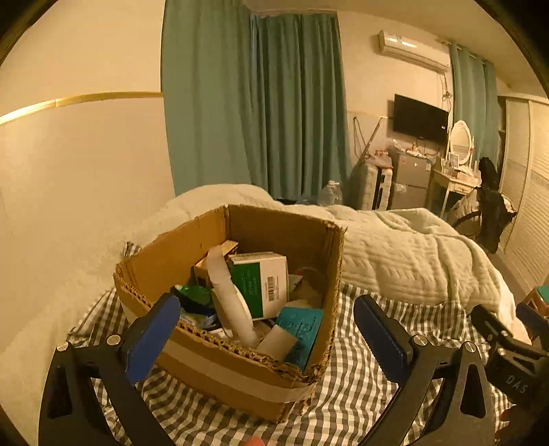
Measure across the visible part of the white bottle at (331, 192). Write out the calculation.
Physical size ≈ 20.6 cm
Opposite edges: (318, 194), (341, 191)
Size in pixels = √((341 - 318)² + (194 - 191)²) = 23 px
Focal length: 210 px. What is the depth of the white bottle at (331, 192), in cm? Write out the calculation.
Depth = focal length × physical size / size in pixels = 210 × 20.6 / 23 = 188.1 cm
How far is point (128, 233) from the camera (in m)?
0.487
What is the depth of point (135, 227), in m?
0.524
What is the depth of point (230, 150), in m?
1.462
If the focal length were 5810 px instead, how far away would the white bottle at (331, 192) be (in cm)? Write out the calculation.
Depth = focal length × physical size / size in pixels = 5810 × 20.6 / 23 = 5203.7 cm
